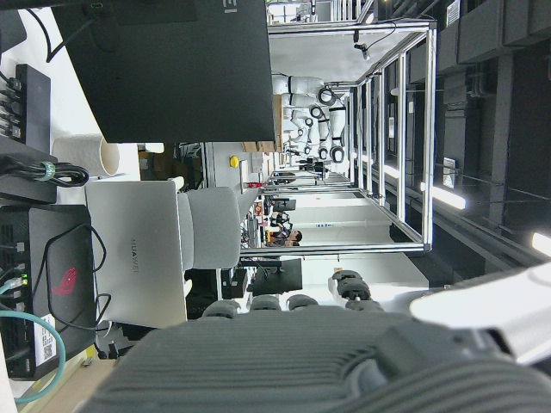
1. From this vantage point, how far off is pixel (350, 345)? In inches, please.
The camera is 3.6 in from pixel (350, 345).
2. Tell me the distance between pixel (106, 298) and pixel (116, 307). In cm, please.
2.8 cm
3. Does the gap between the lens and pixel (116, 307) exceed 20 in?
yes
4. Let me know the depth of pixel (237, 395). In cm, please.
Its depth is about 8.0 cm.
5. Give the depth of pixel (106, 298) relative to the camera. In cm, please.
84.2 cm.
